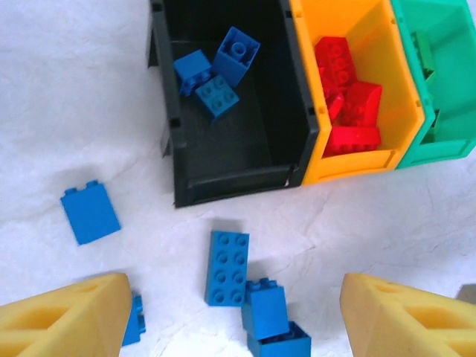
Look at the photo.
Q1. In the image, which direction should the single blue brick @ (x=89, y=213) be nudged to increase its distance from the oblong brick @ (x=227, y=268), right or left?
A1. left

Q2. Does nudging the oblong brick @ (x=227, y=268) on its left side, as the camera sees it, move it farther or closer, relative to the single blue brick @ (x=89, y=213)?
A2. farther

